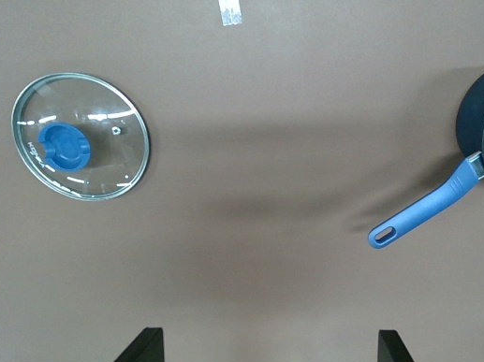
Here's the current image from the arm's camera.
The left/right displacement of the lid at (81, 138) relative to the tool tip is two hundred forty-eight millimetres to the left.
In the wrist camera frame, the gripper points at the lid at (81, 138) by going up.
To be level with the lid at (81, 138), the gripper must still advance two hundred seventy-nine millimetres.
